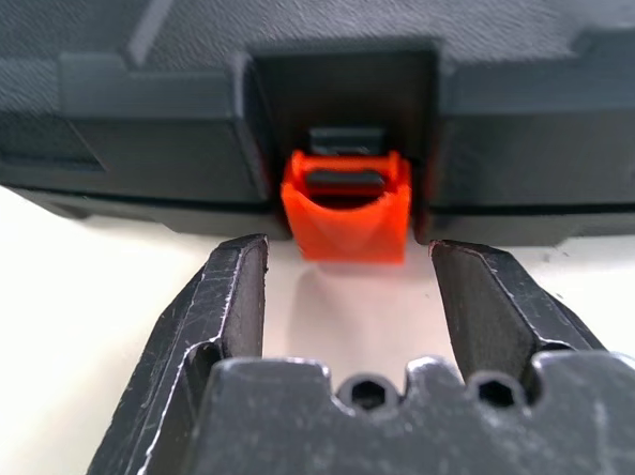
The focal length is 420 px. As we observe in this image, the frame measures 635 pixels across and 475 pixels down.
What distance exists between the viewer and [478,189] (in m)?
0.083

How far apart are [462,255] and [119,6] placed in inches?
3.39

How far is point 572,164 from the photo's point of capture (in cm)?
7.4

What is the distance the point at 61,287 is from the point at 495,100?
0.136 m

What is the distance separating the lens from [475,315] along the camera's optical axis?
8.0 cm

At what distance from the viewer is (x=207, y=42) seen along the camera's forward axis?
7.6cm

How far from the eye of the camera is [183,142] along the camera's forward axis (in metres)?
0.081

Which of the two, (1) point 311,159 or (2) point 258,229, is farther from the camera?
(2) point 258,229

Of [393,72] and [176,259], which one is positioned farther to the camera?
[176,259]

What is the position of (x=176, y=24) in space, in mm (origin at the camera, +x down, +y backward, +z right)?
(-40, -79, -26)

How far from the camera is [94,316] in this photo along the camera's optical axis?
13.0 centimetres

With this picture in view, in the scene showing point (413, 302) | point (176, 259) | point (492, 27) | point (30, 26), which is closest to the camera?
point (492, 27)

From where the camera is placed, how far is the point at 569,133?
0.068 m

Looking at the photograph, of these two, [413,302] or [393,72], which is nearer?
[393,72]

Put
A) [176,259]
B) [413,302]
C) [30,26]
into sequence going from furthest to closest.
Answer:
1. [176,259]
2. [413,302]
3. [30,26]

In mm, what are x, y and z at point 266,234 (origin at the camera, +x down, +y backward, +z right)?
(-1, -111, -13)

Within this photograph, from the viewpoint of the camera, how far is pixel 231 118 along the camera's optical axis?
0.244 feet

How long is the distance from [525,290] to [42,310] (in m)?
0.138

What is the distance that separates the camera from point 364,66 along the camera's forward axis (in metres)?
0.071

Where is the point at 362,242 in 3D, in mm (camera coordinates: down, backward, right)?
(1, -95, 10)

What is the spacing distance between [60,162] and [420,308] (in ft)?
0.315

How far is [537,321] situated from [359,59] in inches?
2.01

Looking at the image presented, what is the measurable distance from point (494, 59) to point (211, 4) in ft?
0.173
